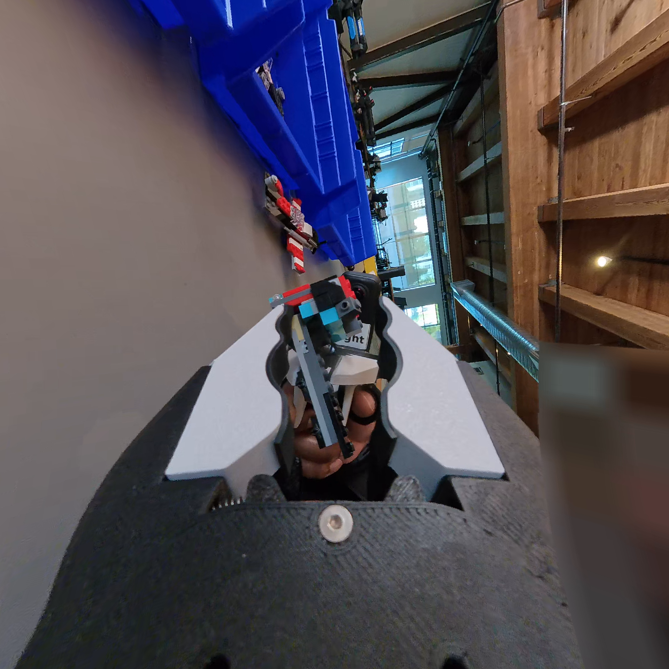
closest to lens, the grey table at 127,217 or the blue bins at 307,108 - the grey table
distant one of the spot at pixel 507,168, the spot at pixel 395,444 - the spot at pixel 507,168
the spot at pixel 379,608 depth - 4.1cm
the spot at pixel 108,258 camera range - 14.2cm
more remote of the spot at pixel 400,57 and the spot at pixel 444,474 - the spot at pixel 400,57
3D distance between the blue bins at 307,108 and the spot at pixel 444,474 - 51.6cm
